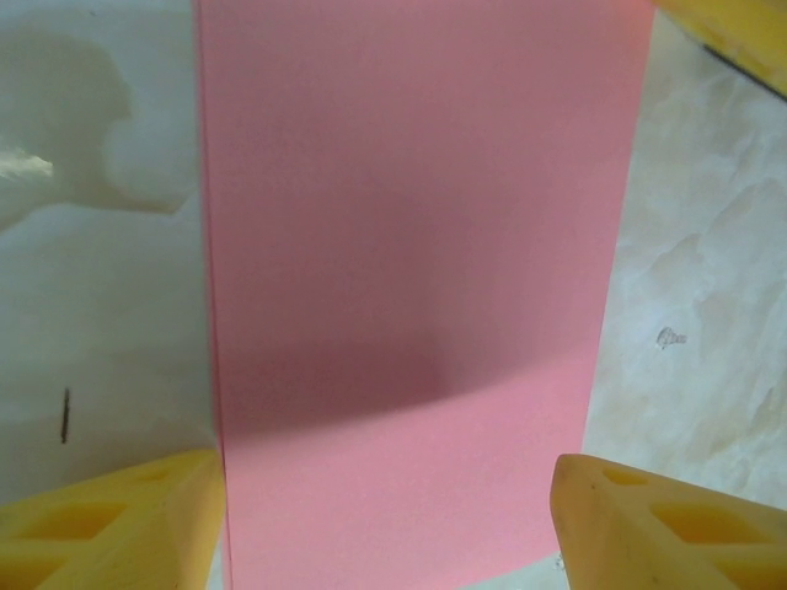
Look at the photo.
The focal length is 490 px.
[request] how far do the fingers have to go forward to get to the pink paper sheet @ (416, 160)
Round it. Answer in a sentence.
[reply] In the pointing direction, the distance still to close between the jaws and the pink paper sheet @ (416, 160) is 0.03 meters.
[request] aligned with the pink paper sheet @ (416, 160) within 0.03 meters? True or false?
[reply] false
